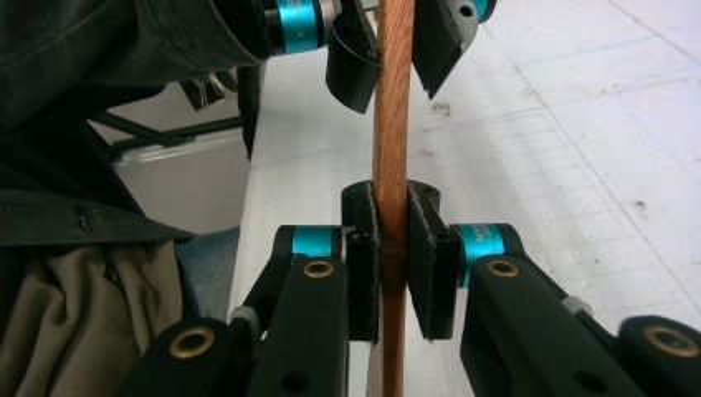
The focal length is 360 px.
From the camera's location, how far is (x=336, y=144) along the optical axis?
30.6 centimetres

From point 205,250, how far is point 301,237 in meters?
0.28

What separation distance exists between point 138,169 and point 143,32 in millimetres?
1440

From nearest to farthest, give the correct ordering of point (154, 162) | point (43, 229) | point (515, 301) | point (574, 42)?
point (515, 301) → point (43, 229) → point (574, 42) → point (154, 162)

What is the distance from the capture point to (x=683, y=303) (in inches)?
6.99

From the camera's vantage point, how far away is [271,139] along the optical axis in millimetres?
328

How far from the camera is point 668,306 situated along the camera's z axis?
178 millimetres

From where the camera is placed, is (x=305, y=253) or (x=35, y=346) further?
(x=35, y=346)

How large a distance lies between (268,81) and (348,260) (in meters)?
0.36

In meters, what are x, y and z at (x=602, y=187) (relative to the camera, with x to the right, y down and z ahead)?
(0.161, -0.006, 0.229)

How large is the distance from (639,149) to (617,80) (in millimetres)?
83

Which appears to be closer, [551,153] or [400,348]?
[400,348]

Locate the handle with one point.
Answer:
[394,149]

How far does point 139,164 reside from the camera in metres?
1.49

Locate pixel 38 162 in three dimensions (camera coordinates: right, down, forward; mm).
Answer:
(-278, -31, 318)

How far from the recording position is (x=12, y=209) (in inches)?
10.04

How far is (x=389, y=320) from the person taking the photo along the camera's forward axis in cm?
10.1

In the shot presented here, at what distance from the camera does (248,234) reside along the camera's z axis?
0.857 ft
